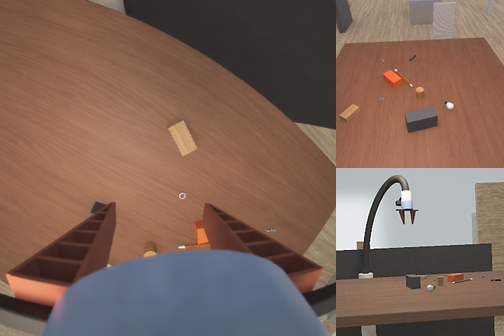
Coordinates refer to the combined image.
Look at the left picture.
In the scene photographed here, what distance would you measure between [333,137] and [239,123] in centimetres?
130.4

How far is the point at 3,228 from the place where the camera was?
16.44 inches

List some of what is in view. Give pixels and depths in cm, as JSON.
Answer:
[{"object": "cylinder", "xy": [149, 248], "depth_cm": 43.5}, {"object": "block", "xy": [182, 137], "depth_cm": 39.1}, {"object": "pen", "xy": [194, 246], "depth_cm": 47.3}]

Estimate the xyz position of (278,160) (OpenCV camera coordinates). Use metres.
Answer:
(0.252, -0.016, 0.449)

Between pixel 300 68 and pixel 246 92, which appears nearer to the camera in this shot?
pixel 246 92

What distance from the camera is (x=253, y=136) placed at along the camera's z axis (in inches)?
16.79

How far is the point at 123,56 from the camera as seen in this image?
0.355 metres

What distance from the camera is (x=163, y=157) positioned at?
0.416 metres

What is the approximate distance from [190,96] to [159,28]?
1.719ft

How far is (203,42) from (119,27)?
43.8 cm

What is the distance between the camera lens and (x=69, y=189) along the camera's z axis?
1.348 ft

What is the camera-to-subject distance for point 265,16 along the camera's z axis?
1.171 feet

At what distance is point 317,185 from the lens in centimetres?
48.4

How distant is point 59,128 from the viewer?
37.6cm

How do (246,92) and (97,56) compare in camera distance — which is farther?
(246,92)

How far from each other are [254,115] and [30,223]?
554 millimetres

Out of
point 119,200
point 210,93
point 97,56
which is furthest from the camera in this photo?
point 119,200

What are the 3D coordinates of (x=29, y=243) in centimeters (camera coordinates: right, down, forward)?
(-34.0, 19.4, 43.7)
